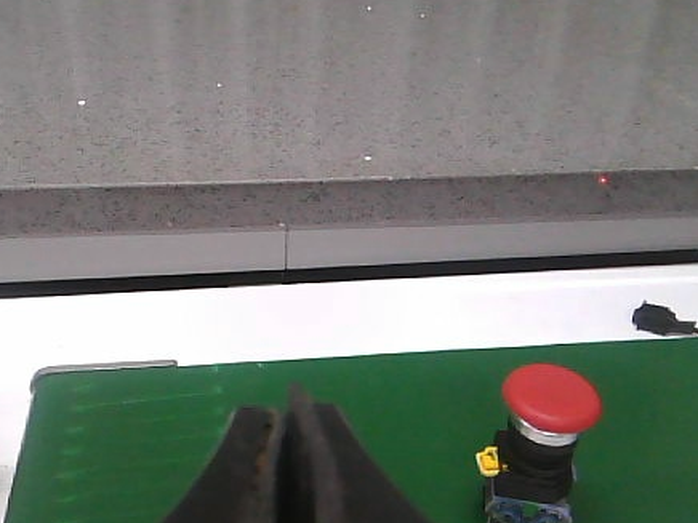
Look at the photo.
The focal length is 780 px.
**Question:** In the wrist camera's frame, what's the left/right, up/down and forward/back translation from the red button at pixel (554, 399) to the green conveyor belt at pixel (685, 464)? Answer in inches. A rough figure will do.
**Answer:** Right: 3 in, then down: 2 in, then forward: 2 in.

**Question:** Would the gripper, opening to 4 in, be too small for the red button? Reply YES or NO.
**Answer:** NO.

